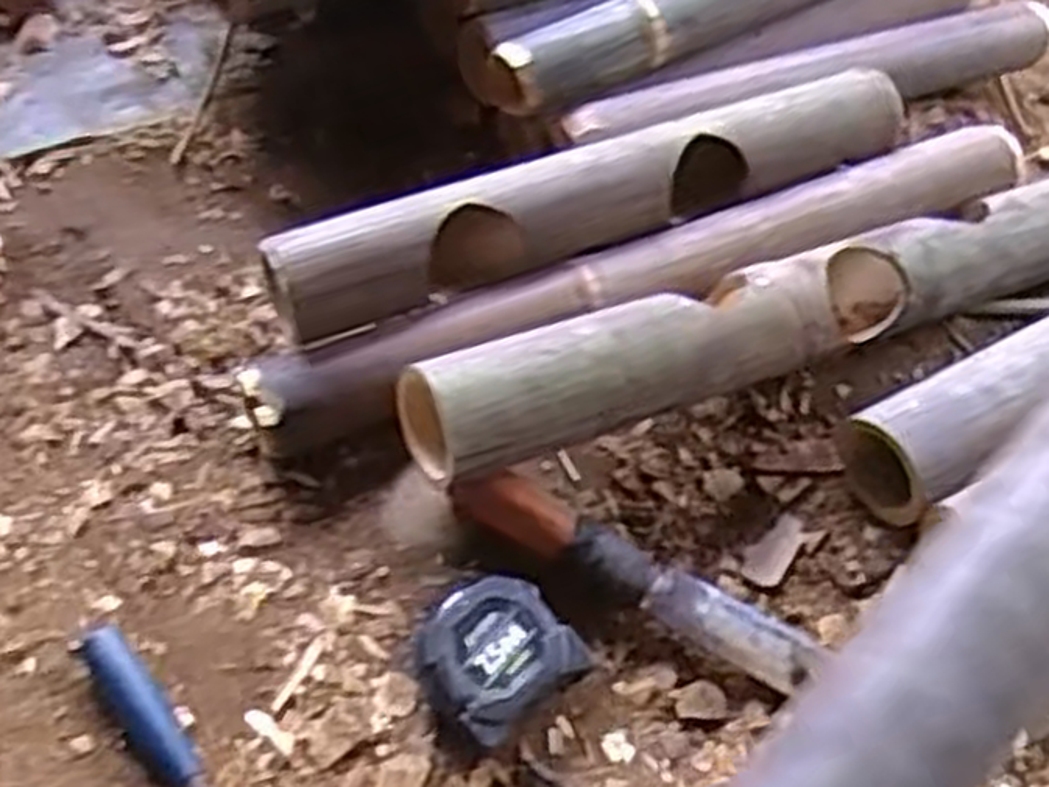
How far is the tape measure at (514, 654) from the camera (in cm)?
69.0
